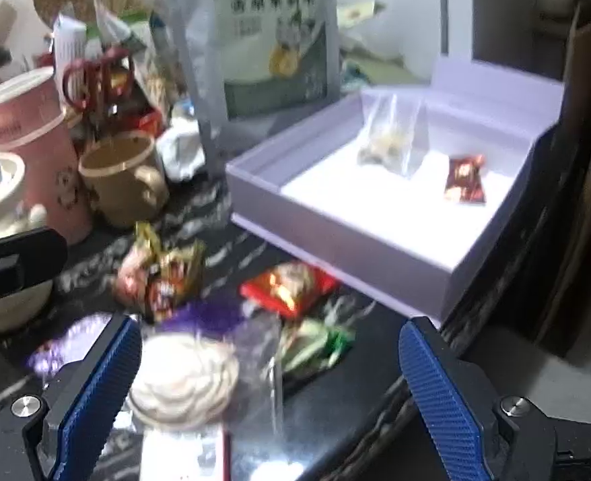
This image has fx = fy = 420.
(1) Would pixel <417, 58> be more than 30 centimeters from the camera in this shot? Answer yes or no.
Solution: Yes
(2) What is the depth separation between pixel <99, 351> and pixel <356, 217>, the farther of the two?
Solution: 28.6 centimeters
(3) I'd like the distance from the camera to pixel <489, 25>.
Solution: 57.4 centimeters
(4) Looking at this photo, what's the depth of pixel <346, 221>?
Solution: 28.8 centimeters
(5) How far into the scene is pixel <392, 272>, counting from the camera?
Solution: 28.4 centimeters
